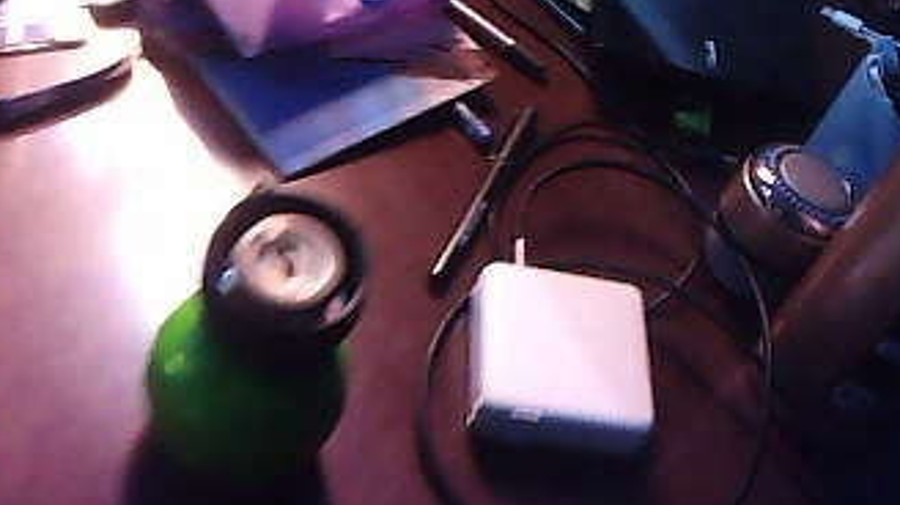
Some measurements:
Edge to edge, the white charger block spans 8.4 centimetres.
The camera sees the white charger block at a depth of 56.6 centimetres.
